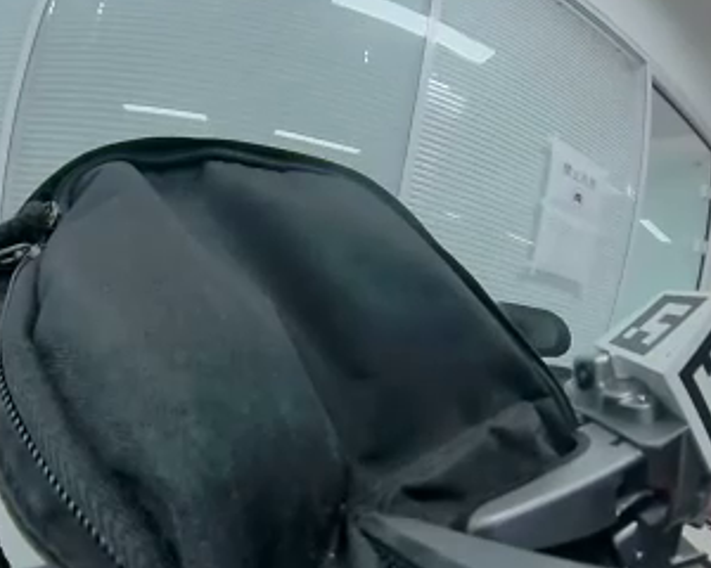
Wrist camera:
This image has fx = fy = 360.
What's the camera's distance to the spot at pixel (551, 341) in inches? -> 44.2 inches.
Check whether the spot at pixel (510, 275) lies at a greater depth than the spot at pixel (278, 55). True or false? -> True
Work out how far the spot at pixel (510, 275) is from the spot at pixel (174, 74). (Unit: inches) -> roughly 46.0 inches
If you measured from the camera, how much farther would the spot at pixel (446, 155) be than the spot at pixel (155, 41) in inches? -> Around 11.4 inches deeper.
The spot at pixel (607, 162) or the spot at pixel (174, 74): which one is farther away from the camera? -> The spot at pixel (607, 162), by depth.
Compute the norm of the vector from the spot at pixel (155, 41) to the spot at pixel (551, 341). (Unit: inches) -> 57.5 inches or so.
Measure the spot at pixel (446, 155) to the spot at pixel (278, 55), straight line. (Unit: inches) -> About 21.6 inches, straight-line.
